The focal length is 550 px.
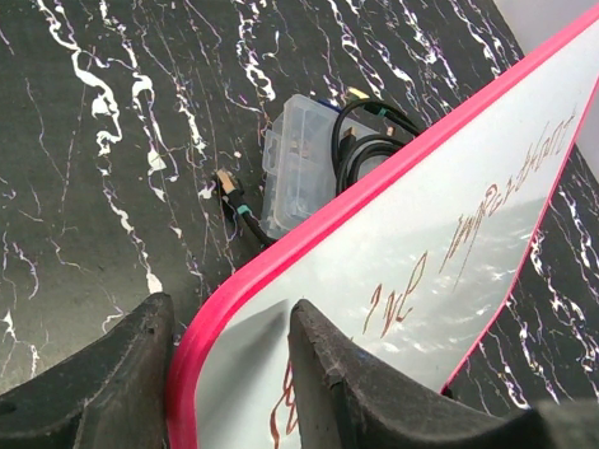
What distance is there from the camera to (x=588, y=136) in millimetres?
887

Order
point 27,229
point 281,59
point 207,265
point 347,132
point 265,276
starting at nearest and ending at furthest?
point 265,276 < point 27,229 < point 207,265 < point 347,132 < point 281,59

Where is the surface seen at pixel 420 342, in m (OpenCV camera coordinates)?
(0.067, 0.066, 0.316)

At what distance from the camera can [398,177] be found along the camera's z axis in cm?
17.5

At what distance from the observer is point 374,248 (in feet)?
0.609

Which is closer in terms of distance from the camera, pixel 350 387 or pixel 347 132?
pixel 350 387

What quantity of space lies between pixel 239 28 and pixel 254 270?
47.8cm

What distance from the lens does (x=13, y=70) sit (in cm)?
39.7

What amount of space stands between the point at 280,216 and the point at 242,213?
0.102 feet

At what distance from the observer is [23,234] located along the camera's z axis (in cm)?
35.1

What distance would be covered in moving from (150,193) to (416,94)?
39.1cm

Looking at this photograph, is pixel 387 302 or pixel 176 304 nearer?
pixel 387 302

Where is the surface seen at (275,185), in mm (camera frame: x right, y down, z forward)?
(-21, -33, 465)

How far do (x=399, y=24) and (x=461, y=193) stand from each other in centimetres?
55.0

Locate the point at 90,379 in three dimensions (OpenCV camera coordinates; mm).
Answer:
(-33, 25, 83)

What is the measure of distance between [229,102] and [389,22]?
31.3 cm

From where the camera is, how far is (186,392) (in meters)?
0.127

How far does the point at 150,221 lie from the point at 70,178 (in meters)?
0.067

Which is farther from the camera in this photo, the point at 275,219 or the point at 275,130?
the point at 275,130

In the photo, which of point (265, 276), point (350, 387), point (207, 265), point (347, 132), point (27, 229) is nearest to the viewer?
point (350, 387)

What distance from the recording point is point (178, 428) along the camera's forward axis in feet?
0.434

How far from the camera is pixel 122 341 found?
10.2 centimetres

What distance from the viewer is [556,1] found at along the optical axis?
893 millimetres
